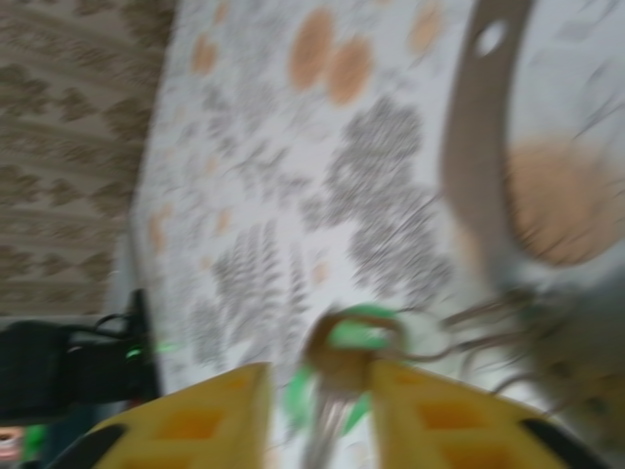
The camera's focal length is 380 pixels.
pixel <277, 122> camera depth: 8.6 inches
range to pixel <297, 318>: 7.3 inches
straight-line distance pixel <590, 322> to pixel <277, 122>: 7.0 inches
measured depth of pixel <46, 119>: 20.6 inches
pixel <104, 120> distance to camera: 21.8 inches
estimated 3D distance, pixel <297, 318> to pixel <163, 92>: 16.5 inches
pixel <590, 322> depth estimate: 3.4 inches
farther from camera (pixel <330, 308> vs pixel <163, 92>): pixel <163, 92>
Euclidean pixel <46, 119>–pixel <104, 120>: 2.8 inches
